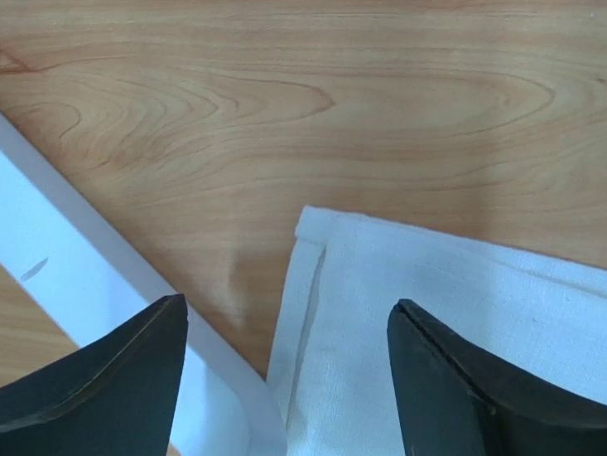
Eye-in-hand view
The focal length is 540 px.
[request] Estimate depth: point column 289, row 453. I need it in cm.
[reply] 17.2
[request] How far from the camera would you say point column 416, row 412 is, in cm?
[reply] 11.5
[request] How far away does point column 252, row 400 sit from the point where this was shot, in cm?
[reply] 15.9
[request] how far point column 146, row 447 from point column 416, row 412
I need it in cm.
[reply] 5.8
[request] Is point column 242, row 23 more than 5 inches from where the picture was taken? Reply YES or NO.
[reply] YES.
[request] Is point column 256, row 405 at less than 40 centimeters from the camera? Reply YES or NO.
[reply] YES.
